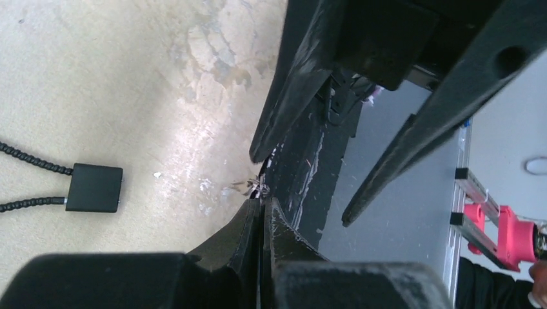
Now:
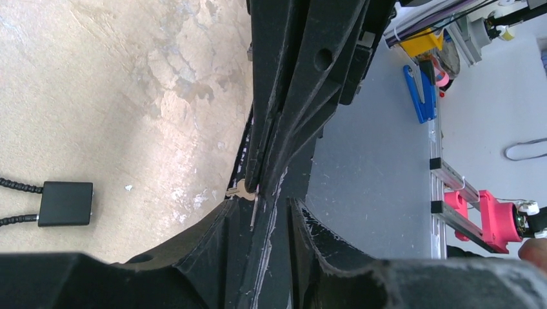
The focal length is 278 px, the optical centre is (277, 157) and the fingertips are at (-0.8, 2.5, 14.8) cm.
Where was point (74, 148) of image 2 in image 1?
[105, 128]
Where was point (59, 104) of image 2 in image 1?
[93, 79]
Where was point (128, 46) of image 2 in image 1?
[169, 19]
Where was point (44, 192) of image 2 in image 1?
[74, 175]
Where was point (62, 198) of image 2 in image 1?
[92, 182]
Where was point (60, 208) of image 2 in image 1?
[90, 193]
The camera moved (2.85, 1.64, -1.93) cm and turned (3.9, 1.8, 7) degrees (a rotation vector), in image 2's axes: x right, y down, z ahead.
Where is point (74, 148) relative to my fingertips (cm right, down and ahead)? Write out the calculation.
Match in image 1: (105, 128)
Lens distortion: small
Corrected for the turn = (105, 128) rotated by (-3.9, -1.8, -7) degrees = (92, 169)
Parallax in y = 169 - 148 = 21 px
Pixels from centre = 169 - 157 = 12 px
Depth = (focal length * move down - pixels from centre * move ahead) / parallax = (278 * 1.64 - 12 * (-1.93)) / 21 = (455.92 - (-23.16)) / 21 = 479.08 / 21 = 22.8 cm
Right of the camera: about -16.9 cm
Down from the camera: about -0.7 cm
Offset = (right, down, depth) - fingertips = (-16.9, -0.7, 22.8) - (-0.8, 2.5, 14.8) = (-16.1, -3.2, 8.0) cm
Would the fingertips close on that exact spot? no
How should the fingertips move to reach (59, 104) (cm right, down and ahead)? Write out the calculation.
Match in image 1: (93, 79)
Lens distortion: small
Corrected for the turn = (93, 79) rotated by (-3.9, -1.8, -7) degrees = (76, 121)
Parallax in x = 76 - 59 = 17 px
Pixels from centre = 76 - 277 = -201 px
Depth = (focal length * move right - pixels from centre * move ahead) / parallax = (278 * 2.85 - (-201) * (-1.93)) / 17 = (792.3 - 387.93) / 17 = 404.37 / 17 = 23.8 cm
Right of the camera: about -19.0 cm
Down from the camera: about -4.6 cm
Offset = (right, down, depth) - fingertips = (-19.0, -4.6, 23.8) - (-0.8, 2.5, 14.8) = (-18.2, -7.1, 9.0) cm
Would the fingertips close on that exact spot? no
